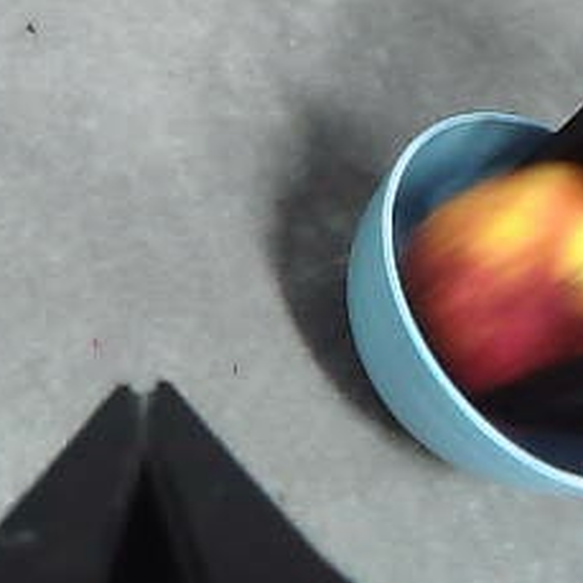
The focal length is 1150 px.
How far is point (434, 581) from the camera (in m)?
0.35
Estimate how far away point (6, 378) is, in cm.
32.6
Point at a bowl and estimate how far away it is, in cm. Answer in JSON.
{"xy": [464, 148], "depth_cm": 36.8}
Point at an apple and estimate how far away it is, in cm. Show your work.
Position in the image: (530, 273)
Edges: (503, 177), (568, 357)
Apparent size = sqrt((568 - 503)**2 + (357 - 177)**2) = 191 px
Real size ~ 5.6 cm
Depth = focal length * real size / apparent size = 1150 * 5.6 / 191 = 33.7 cm
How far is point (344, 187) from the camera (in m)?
0.41
